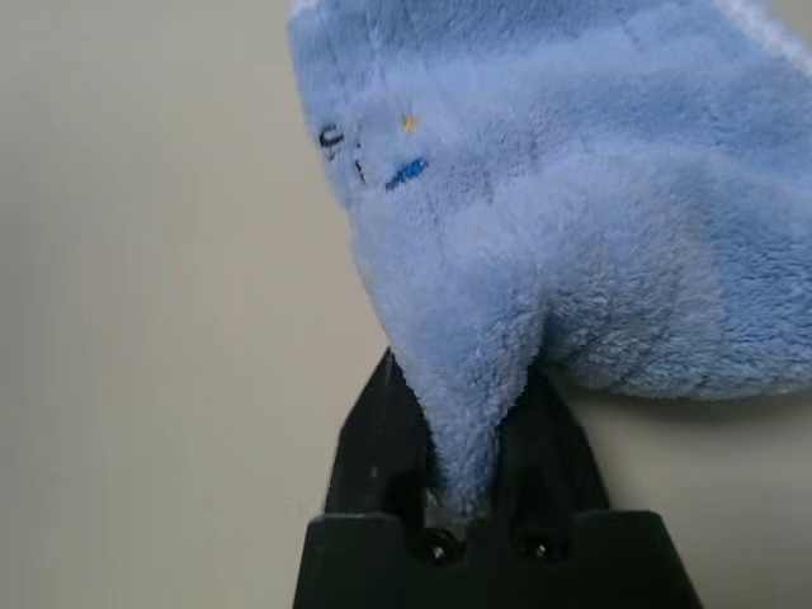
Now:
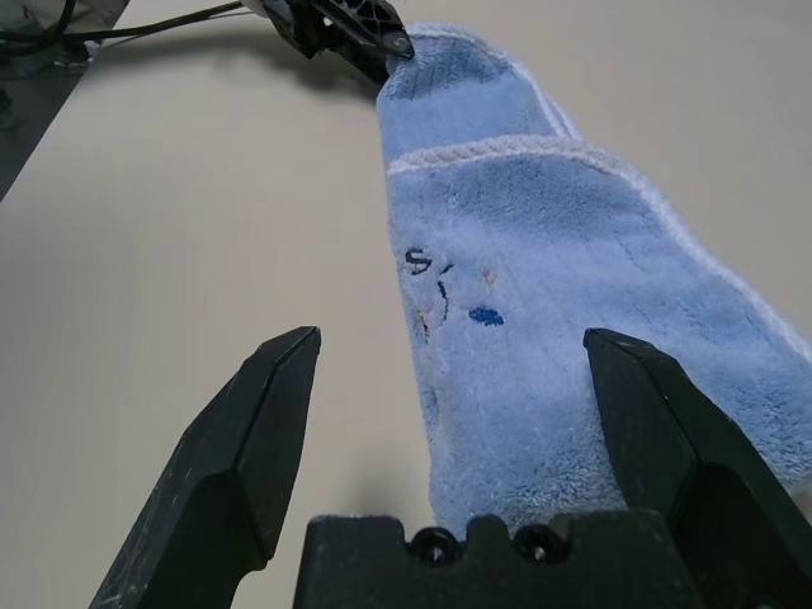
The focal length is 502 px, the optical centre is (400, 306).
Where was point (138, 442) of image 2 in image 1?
[136, 500]
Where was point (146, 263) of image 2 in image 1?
[92, 271]
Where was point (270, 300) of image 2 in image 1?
[240, 283]
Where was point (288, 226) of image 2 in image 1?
[240, 177]
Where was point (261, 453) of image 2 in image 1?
on the gripper
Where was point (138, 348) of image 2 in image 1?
[108, 383]
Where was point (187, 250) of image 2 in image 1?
[132, 242]
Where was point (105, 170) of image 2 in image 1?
[19, 160]
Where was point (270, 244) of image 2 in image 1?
[224, 207]
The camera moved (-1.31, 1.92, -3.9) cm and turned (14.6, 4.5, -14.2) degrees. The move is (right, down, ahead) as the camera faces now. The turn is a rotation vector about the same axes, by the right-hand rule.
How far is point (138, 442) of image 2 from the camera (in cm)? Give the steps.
Match in image 1: (136, 500)
Lens distortion: small
Without the rotation = (136, 500) rotated by (-14.6, -4.5, 14.2) degrees = (-22, 586)
Disparity in x = -22 − 138 = -160 px
Pixels from centre = -22 − 400 = -422 px
Depth = (focal length × move right − pixels from centre × move ahead) ÷ disparity = (502 × (-1.31) − (-422) × (-3.9)) ÷ (-160) = (-657.62 − 1645.8) ÷ (-160) = -2303.42 ÷ (-160) = 14.4 cm
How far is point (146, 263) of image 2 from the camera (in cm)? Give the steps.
Match in image 1: (92, 271)
Lens distortion: small
Without the rotation = (92, 271) rotated by (-14.6, -4.5, 14.2) degrees = (40, 316)
Disparity in x = 40 − 146 = -106 px
Pixels from centre = 40 − 400 = -360 px
Depth = (focal length × move right − pixels from centre × move ahead) ÷ disparity = (502 × (-1.31) − (-360) × (-3.9)) ÷ (-106) = (-657.62 − 1404) ÷ (-106) = -2061.62 ÷ (-106) = 19.4 cm
